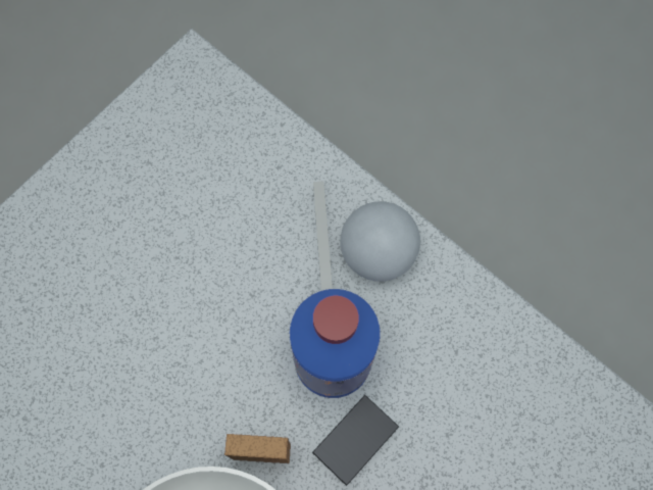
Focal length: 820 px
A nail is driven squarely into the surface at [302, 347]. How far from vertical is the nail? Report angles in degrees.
~58 degrees.
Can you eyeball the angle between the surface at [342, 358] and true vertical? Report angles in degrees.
~32 degrees.
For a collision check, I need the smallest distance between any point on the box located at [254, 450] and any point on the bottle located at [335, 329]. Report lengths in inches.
~1.8 inches.
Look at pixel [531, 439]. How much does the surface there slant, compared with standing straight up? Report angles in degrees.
~90 degrees.
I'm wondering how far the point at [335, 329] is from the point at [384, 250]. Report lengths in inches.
~5.2 inches.
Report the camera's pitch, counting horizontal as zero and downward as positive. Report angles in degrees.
~72 degrees.
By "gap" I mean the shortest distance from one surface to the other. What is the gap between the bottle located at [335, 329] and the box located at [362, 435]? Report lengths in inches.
~0.3 inches.
